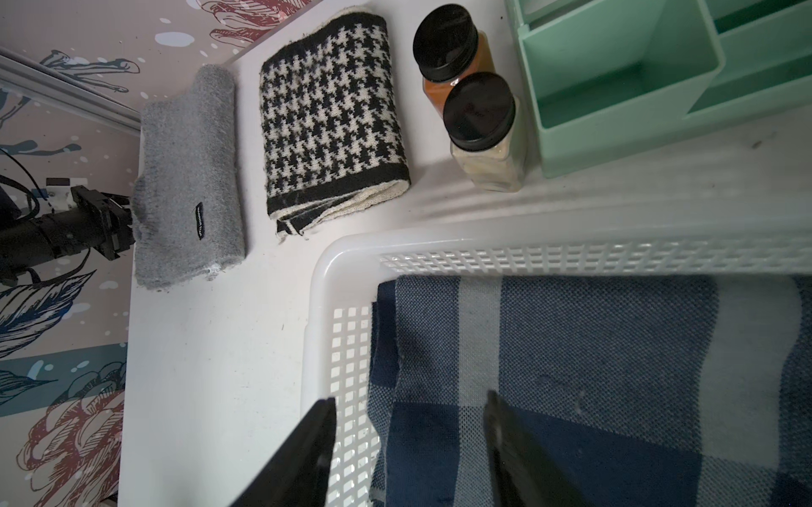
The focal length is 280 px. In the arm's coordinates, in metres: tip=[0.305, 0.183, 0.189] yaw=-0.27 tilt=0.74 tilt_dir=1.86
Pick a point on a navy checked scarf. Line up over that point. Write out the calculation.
Navy checked scarf: at (593, 373)
Going straight down, the gripper lands at: (486, 349)
Gap right in the picture ≈ 0.068 m
Gap up in the picture ≈ -0.010 m
Picture right, in the arm's axes = (cos(yaw), sin(yaw)) = (cos(-0.27), sin(-0.27)) = (0.964, -0.267)
Picture up, in the arm's axes = (-sin(yaw), cos(yaw)) = (0.267, 0.964)
Move = gap right × picture right + gap up × picture up = 0.068 × (0.964, -0.267) + (-0.010) × (0.267, 0.964) = (0.063, -0.028) m
Target = tip + move = (0.305, 0.183) + (0.063, -0.028) = (0.368, 0.155) m
Length of the move = √(0.063² + (-0.028)²) = 0.069 m
Lined up before moving (within 0.02 m)? 0.069 ≥ 0.02, so no
